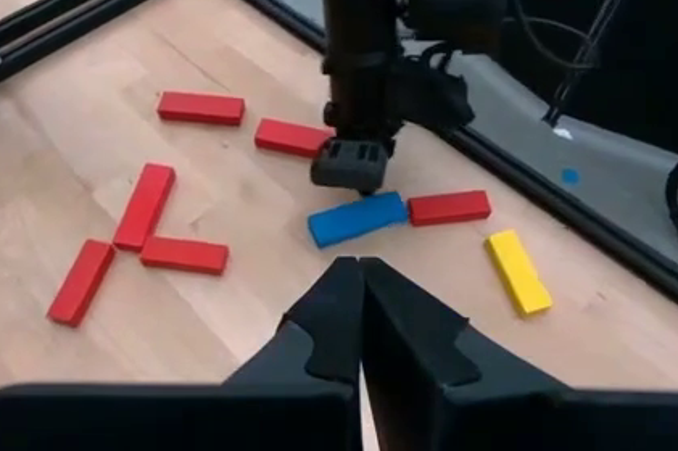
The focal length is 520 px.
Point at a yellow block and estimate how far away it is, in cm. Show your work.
Pixel: (512, 263)
Endpoints: (498, 234), (538, 311)
Size in pixels = sqrt((538 - 498)^2 + (311 - 234)^2) = 87 px
Actual size: about 7.3 cm
Depth = focal length * actual size / size in pixels = 520 * 7.3 / 87 = 43.6 cm
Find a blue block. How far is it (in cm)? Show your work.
Pixel: (345, 223)
Endpoints: (311, 233), (405, 204)
Size in pixels = sqrt((405 - 311)^2 + (233 - 204)^2) = 98 px
Actual size: about 9.4 cm
Depth = focal length * actual size / size in pixels = 520 * 9.4 / 98 = 49.9 cm
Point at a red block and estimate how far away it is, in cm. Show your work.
Pixel: (87, 273)
Endpoints: (60, 323), (102, 243)
Size in pixels = sqrt((102 - 60)^2 + (323 - 243)^2) = 90 px
Actual size: about 7.5 cm
Depth = focal length * actual size / size in pixels = 520 * 7.5 / 90 = 43.3 cm
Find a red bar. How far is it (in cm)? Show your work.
Pixel: (169, 253)
Endpoints: (144, 249), (226, 260)
Size in pixels = sqrt((226 - 144)^2 + (260 - 249)^2) = 83 px
Actual size: about 7.4 cm
Depth = focal length * actual size / size in pixels = 520 * 7.4 / 83 = 46.4 cm
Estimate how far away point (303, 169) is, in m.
0.529
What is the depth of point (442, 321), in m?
0.074
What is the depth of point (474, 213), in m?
0.486
